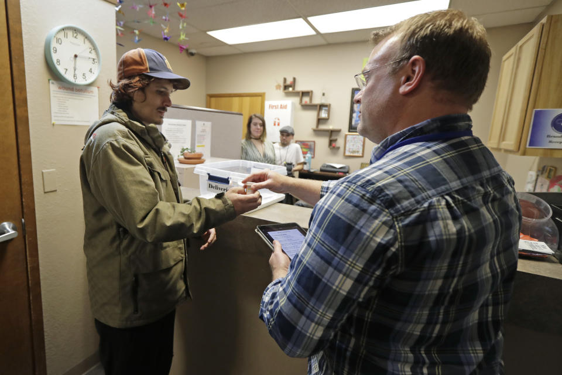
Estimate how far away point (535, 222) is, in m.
0.977
